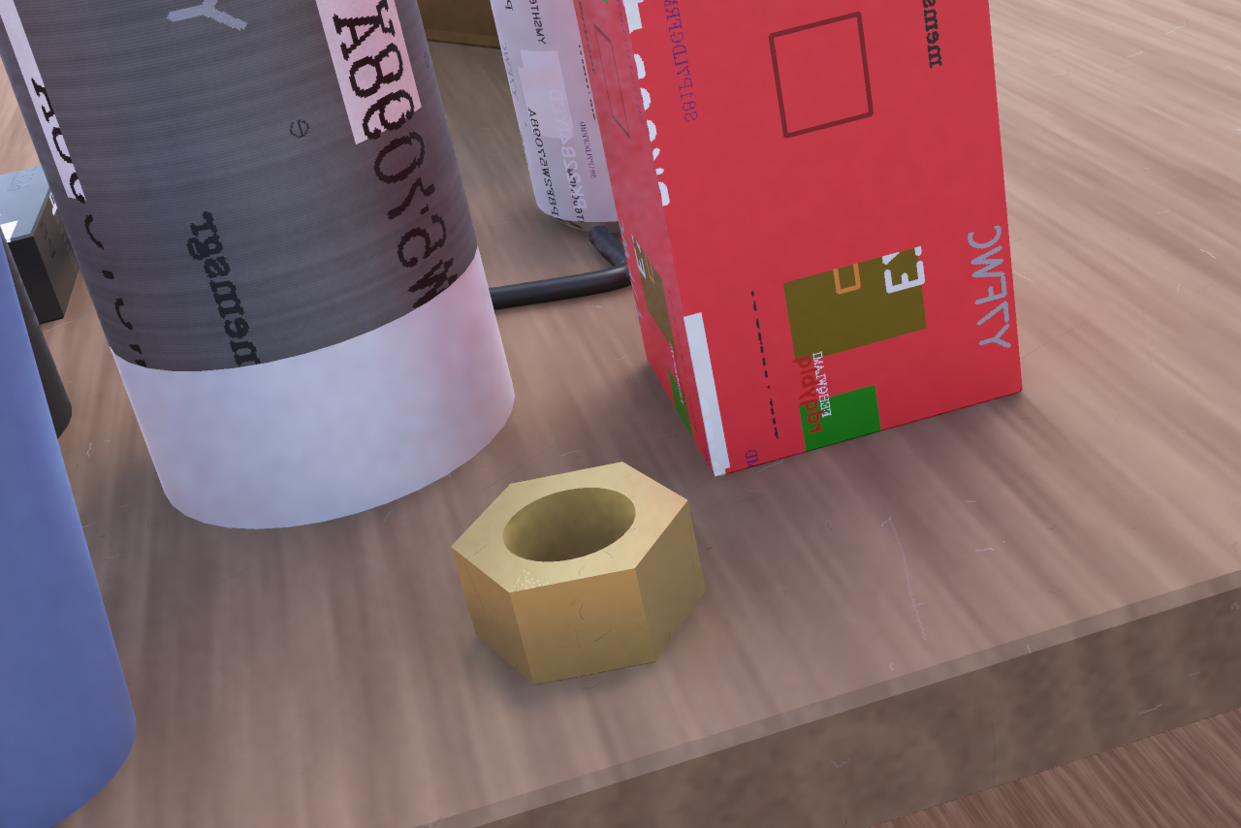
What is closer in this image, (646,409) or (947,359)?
(947,359)

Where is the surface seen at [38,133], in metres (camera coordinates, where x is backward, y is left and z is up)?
(-0.333, 0.120, 0.058)

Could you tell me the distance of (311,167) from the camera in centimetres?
32.5

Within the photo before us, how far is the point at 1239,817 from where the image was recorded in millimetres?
1211

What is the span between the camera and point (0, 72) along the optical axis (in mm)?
872

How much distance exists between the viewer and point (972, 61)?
0.313 metres

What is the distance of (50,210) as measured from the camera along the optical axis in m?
0.526

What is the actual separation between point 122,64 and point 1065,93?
12.34 inches

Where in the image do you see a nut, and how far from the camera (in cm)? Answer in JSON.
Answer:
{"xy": [588, 593], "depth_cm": 28.0}

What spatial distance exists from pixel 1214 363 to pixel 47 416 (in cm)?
23.4

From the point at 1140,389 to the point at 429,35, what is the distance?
47.4 cm

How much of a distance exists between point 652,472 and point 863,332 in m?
0.055

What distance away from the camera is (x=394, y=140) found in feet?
1.106

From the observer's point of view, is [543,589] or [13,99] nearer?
[543,589]

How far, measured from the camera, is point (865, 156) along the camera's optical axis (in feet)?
1.039

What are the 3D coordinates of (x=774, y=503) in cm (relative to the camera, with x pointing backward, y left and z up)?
(-32.7, -3.1, -1.8)

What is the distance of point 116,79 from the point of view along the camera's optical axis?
0.312 m

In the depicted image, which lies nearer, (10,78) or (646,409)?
(10,78)
